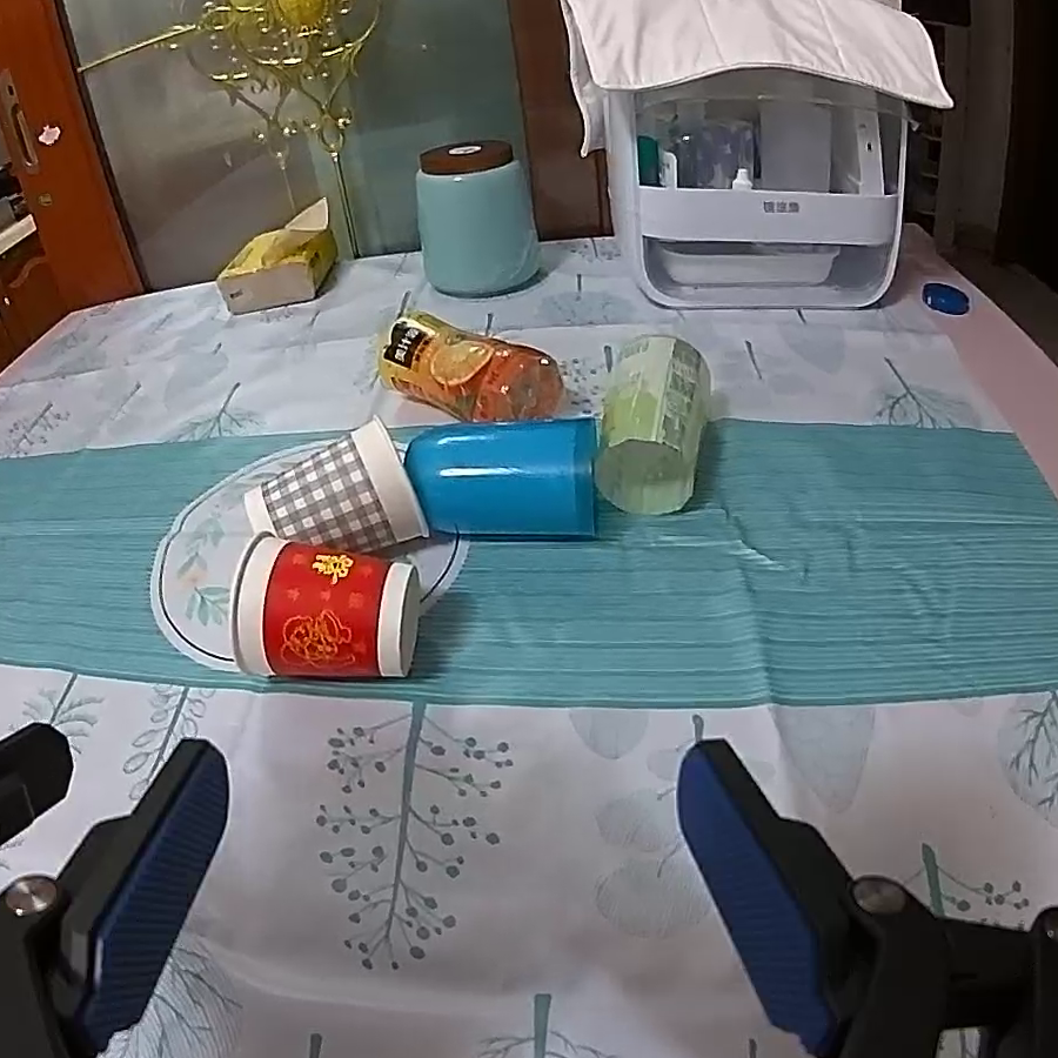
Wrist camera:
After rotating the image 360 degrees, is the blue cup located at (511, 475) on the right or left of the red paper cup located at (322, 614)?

Right

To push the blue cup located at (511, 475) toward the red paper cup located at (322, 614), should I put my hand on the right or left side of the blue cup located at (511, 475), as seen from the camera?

Right

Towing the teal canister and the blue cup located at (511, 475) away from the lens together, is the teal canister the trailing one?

No

